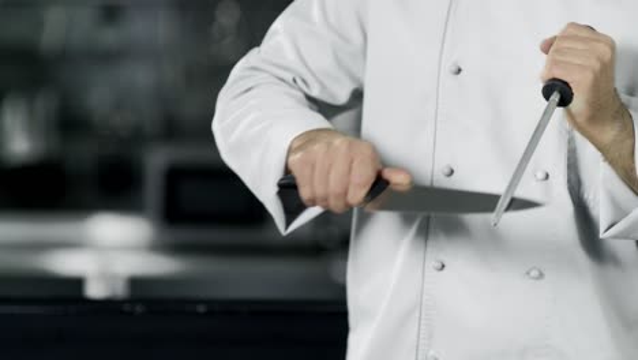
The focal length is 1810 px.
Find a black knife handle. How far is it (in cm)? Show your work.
Position in the image: (299, 203)
Edges: (280, 195), (389, 184)
Size in pixels = √((389 − 280)² + (195 − 184)²) = 110 px
Real size ≈ 13.3 cm
Depth = focal length × real size / size in pixels = 1810 × 13.3 / 110 = 218.8 cm
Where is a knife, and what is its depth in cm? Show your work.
Position in the image: (408, 199)
Edges: (280, 197), (539, 205)
Size in pixels = √((539 − 280)² + (205 − 197)²) = 259 px
Real size ≈ 30.9 cm
Depth = focal length × real size / size in pixels = 1810 × 30.9 / 259 = 215.9 cm
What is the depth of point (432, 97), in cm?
226.4
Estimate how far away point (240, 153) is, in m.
2.242
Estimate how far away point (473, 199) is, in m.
2.152
